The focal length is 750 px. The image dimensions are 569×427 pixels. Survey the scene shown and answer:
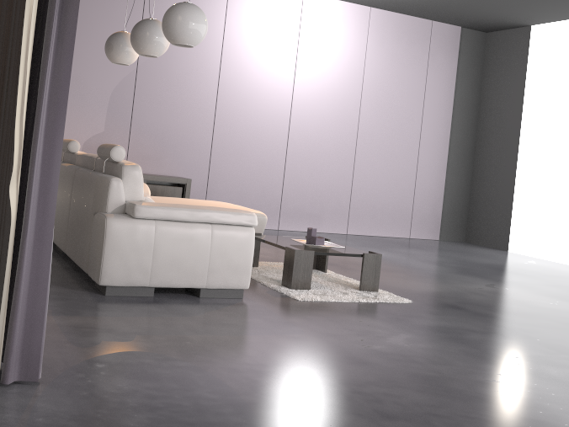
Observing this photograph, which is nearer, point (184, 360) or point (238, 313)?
point (184, 360)

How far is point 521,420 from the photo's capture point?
286 centimetres

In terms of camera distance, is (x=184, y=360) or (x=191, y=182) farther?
(x=191, y=182)

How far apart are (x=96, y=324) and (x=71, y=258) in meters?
1.50

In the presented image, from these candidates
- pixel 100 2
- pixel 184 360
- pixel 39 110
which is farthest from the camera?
pixel 100 2

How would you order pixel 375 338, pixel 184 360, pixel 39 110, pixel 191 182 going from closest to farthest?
pixel 39 110, pixel 184 360, pixel 375 338, pixel 191 182

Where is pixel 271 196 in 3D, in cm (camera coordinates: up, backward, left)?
(21, -929, 16)

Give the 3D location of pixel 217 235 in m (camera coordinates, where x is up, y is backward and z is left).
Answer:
(-0.13, -4.48, 0.40)

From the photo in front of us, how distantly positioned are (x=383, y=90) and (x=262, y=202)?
2263 millimetres

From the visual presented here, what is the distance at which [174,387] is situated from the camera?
9.14ft

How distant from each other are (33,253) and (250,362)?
109 cm

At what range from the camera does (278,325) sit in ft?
13.1

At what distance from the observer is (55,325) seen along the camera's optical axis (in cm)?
349

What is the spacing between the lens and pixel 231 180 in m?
9.03

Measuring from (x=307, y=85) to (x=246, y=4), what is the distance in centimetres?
128

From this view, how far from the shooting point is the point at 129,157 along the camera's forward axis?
8.46 m

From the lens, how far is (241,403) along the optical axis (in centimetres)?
270

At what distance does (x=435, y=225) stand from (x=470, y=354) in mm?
6707

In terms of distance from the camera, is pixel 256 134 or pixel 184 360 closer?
pixel 184 360

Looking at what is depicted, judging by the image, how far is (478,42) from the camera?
10.5m

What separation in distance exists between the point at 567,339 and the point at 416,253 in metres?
3.90

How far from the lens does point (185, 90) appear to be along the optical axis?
8.65 metres

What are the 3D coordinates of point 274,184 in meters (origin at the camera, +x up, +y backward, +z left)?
(0.37, -9.29, 0.12)
